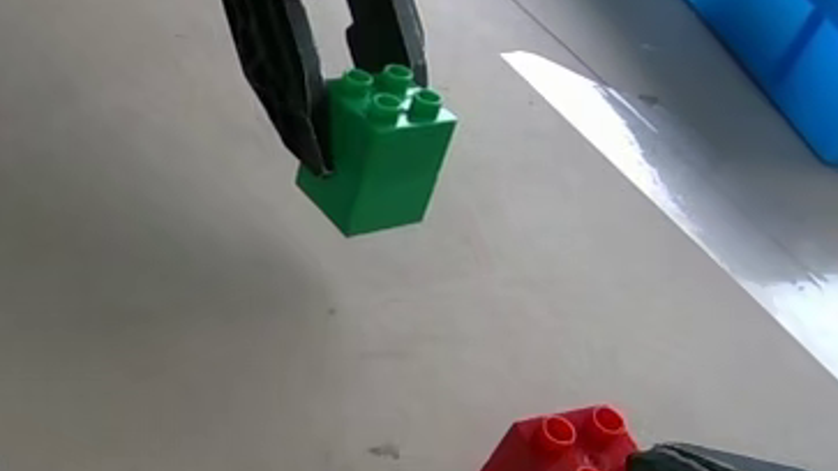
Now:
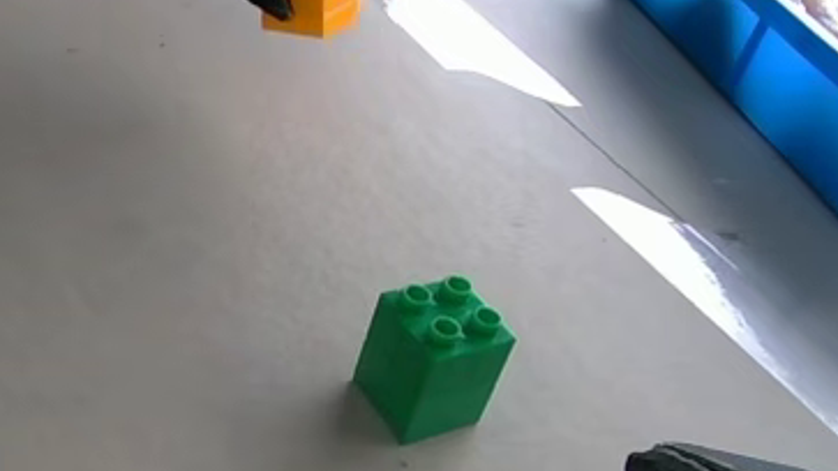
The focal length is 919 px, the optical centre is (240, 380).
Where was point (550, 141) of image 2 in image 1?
[480, 6]
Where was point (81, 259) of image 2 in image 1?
[18, 124]
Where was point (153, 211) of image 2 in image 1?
[87, 76]
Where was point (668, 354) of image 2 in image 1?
[586, 210]
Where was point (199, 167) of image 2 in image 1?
[133, 32]
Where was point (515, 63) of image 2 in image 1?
out of view
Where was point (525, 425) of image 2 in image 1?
[449, 277]
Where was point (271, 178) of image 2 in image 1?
[204, 43]
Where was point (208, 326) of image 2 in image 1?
[146, 187]
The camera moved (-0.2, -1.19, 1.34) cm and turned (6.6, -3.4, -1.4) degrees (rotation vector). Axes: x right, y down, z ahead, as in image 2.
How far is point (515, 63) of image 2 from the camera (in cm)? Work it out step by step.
In image 1: out of view, so can't triangulate
Depth by eye ≈ 48.1 cm
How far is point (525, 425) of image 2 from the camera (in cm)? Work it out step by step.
In image 1: (449, 277)
Lens distortion: small
Without the rotation = (449, 277) rotated by (-6.6, 3.4, 1.4) degrees = (507, 388)
Parallax in y = 388 − 425 = -37 px
Pixels from centre = 388 − 380 = 8 px
Depth = (focal length × move down − pixels from centre × move ahead) ÷ parallax = (919 × (-1.19) − 8 × 1.34) ÷ (-37) = (-1093.61 − 10.72) ÷ (-37) = -1104.33 ÷ (-37) = 29.8 cm
